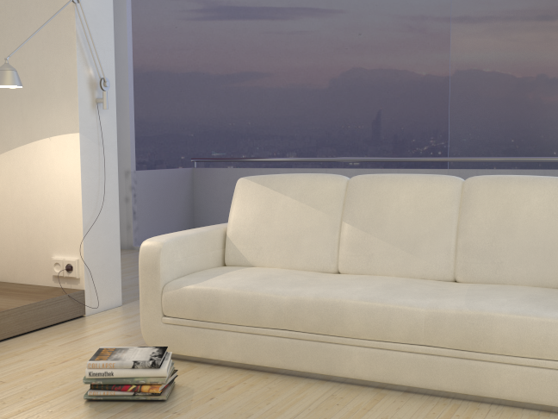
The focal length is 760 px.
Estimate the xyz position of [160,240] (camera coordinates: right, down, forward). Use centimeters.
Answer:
(-56, 15, 362)

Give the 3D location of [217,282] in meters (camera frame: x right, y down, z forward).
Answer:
(-0.28, 0.34, 3.51)

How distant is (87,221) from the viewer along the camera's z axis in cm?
451

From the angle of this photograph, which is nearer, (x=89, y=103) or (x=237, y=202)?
(x=237, y=202)

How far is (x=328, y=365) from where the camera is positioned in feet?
10.6

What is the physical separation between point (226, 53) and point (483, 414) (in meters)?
8.80

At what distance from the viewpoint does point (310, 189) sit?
3907mm

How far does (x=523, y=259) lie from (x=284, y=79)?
818 centimetres

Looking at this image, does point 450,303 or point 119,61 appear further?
point 119,61

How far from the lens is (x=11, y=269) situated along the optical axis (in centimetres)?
475

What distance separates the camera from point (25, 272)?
4.70 metres

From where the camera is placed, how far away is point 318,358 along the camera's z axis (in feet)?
10.6

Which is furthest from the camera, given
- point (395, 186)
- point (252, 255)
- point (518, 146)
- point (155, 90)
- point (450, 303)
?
point (155, 90)

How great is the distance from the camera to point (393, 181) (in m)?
3.74

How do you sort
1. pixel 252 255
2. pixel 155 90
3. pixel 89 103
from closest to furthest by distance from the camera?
pixel 252 255 → pixel 89 103 → pixel 155 90

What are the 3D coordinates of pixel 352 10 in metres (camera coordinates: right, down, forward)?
(1.08, -2.92, 11.38)

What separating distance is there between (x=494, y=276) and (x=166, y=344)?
5.04 feet

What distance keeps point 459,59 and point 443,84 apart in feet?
19.5

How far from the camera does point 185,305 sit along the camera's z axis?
3501 mm

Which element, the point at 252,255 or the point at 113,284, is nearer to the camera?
the point at 252,255

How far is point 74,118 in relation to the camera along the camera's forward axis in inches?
175

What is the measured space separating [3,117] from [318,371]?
2.67m

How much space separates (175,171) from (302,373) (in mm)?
5101
